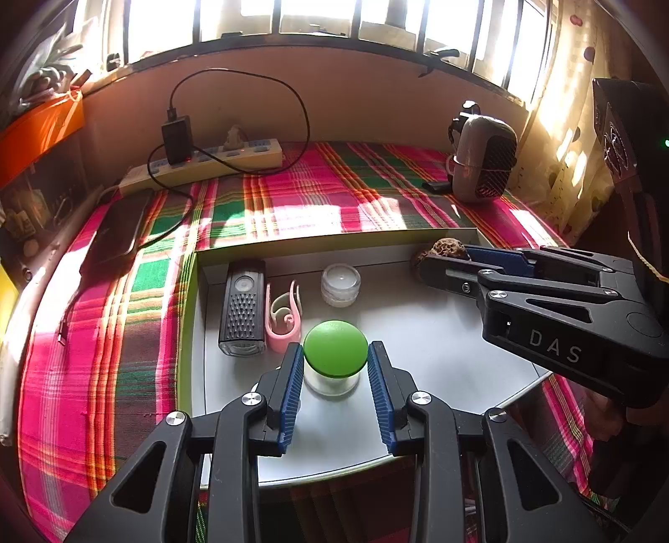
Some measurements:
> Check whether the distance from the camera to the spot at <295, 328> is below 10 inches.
yes
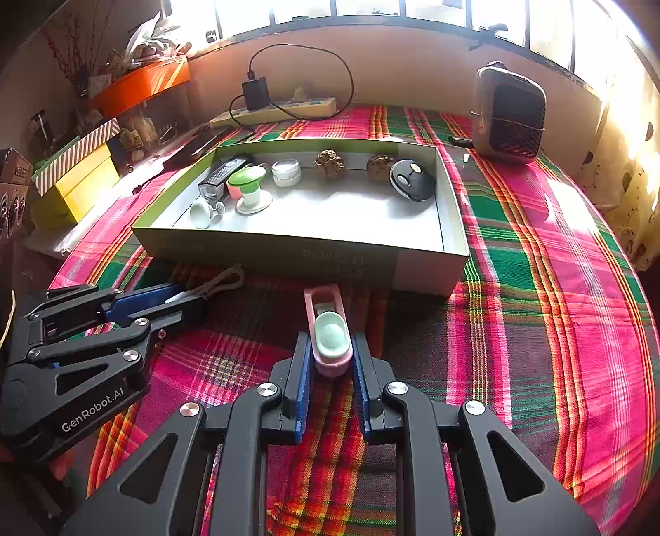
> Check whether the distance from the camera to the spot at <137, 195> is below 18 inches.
yes
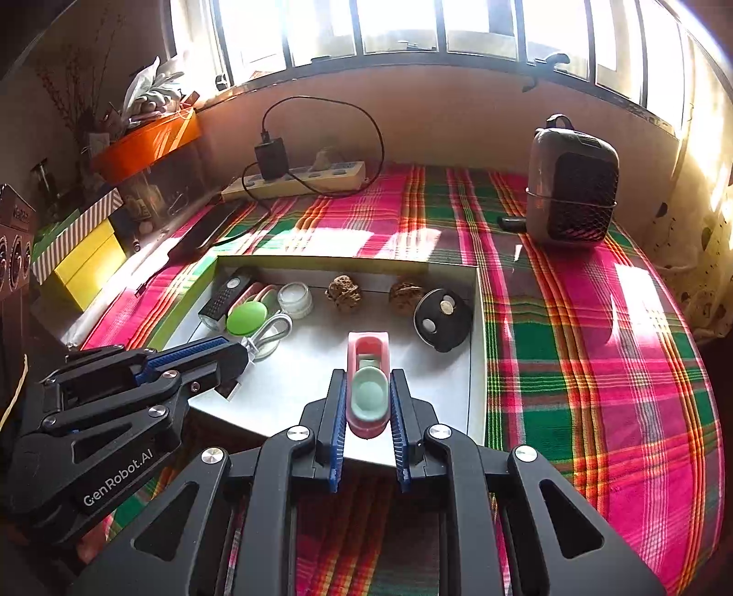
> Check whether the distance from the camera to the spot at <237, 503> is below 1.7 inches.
no
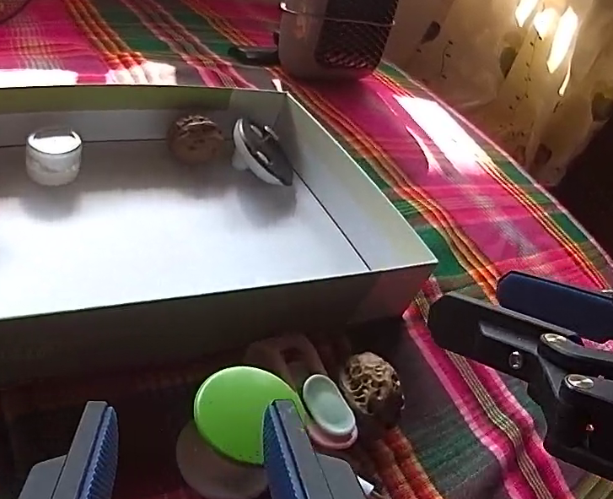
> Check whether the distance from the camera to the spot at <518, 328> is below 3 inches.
no
